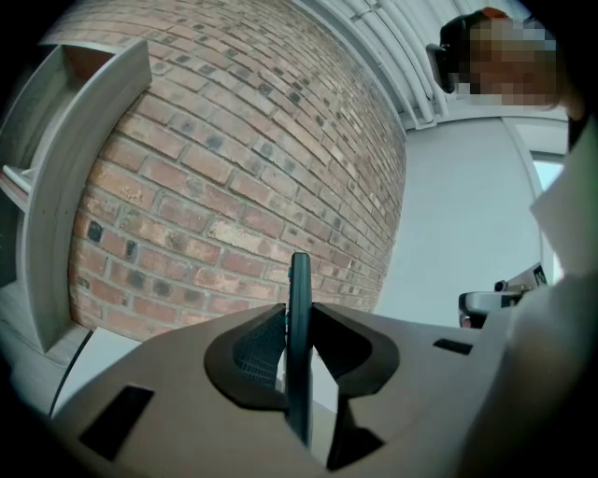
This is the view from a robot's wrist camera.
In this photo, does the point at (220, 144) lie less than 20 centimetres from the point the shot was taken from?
No.
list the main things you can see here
gripper, remote, brick wall, shelf, person, ceiling pipes
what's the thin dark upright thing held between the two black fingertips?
looks like a remote control
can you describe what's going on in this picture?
a gripper with black fingertips is holding a slim dark object upright in an indoor room. behind it there's a brick wall with a pale shelf unit on the left, and a person with a blurred face is at the upper right. the view is tilted and curved like it's through a fisheye lens.
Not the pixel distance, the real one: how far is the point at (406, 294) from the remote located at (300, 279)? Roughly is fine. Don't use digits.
One hundred five centimetres.
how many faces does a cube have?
six
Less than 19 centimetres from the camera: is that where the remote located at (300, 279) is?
Yes.
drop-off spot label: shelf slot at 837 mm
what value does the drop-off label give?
837 mm
